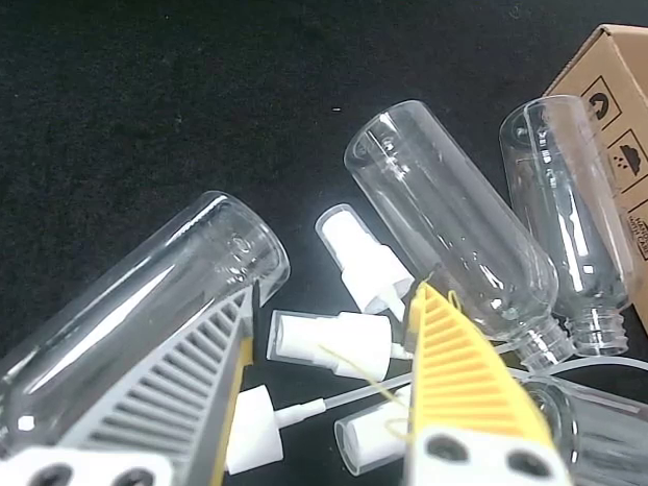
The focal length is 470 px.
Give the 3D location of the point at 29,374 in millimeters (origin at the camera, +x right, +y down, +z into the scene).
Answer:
(-94, 42, 151)

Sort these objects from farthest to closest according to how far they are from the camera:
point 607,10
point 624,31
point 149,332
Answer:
point 607,10 > point 624,31 > point 149,332

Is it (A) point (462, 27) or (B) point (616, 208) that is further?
(A) point (462, 27)

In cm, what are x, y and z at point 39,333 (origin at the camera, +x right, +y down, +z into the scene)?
(-9.9, 3.1, 16.3)

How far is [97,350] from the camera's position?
156mm

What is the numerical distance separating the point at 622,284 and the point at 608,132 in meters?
0.076

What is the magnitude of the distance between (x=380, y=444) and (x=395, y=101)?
6.68 inches

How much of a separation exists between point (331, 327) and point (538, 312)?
0.240ft

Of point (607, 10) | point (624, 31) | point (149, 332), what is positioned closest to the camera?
point (149, 332)

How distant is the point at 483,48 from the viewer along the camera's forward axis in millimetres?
289

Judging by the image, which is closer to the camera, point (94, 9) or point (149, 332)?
point (149, 332)

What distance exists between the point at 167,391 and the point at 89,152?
152mm

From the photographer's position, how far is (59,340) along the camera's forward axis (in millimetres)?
158

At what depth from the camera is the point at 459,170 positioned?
18.4 cm

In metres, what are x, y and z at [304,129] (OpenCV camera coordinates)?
(-0.010, -0.056, 0.232)

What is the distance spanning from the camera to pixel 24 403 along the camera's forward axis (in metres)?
0.144

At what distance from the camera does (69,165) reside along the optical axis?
0.652 ft

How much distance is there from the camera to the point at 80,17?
0.789 ft

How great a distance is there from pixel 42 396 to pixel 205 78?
161 mm

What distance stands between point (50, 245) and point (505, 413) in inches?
6.67

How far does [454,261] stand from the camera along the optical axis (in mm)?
176

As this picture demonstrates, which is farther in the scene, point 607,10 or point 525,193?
point 607,10

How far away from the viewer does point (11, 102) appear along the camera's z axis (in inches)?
8.20
